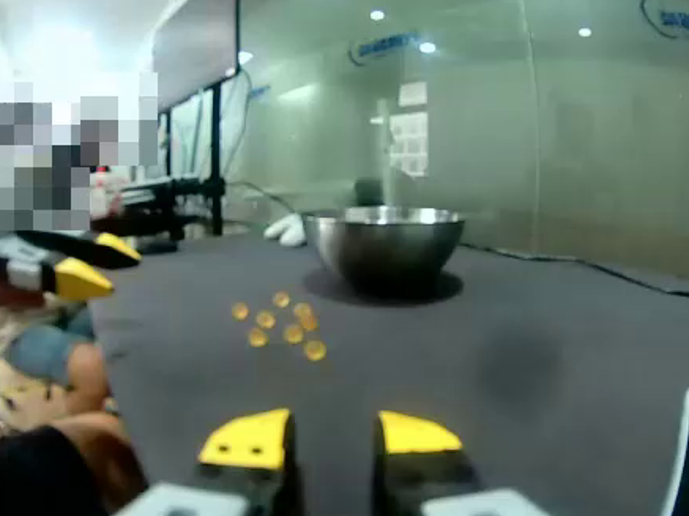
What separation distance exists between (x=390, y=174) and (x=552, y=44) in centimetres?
55.1

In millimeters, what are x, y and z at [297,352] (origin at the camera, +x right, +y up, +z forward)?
(-37, -74, 250)

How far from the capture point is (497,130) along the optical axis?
64.0cm

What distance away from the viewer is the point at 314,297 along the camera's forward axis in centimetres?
38.2

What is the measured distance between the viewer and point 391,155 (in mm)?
861

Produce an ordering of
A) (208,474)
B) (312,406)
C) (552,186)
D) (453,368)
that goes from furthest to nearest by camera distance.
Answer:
(552,186) > (453,368) > (312,406) > (208,474)

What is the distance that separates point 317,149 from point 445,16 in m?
0.589

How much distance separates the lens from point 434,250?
0.332 m

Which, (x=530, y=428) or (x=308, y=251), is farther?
(x=308, y=251)

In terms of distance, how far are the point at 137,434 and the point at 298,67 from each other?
1.200 metres

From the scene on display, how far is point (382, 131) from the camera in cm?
86.7

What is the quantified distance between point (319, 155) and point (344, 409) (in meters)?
0.975

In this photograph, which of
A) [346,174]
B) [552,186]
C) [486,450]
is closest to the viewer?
[486,450]

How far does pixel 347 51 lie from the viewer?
0.884m

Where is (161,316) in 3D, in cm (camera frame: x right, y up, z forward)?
(-19.4, -6.2, 31.0)

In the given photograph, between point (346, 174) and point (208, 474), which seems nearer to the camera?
point (208, 474)

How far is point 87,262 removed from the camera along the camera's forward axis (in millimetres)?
244

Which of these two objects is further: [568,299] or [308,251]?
[308,251]

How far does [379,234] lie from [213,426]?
22.2 centimetres

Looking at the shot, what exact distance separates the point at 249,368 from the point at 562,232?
2.105ft

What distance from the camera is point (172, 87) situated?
926 mm

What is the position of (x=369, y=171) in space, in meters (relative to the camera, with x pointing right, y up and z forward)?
(0.073, 0.248, 0.924)

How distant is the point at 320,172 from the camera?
1064mm
